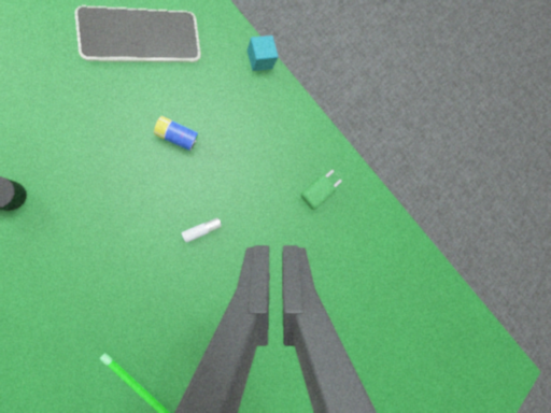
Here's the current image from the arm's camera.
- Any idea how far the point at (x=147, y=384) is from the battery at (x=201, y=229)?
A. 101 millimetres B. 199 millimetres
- B
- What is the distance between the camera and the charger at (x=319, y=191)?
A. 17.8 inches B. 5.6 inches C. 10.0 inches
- A
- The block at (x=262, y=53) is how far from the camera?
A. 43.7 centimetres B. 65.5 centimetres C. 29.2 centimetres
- A
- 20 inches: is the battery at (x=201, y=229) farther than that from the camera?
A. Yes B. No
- B
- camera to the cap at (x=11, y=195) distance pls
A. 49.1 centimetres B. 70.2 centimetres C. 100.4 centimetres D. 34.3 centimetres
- D
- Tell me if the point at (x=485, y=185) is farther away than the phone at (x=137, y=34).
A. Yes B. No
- A
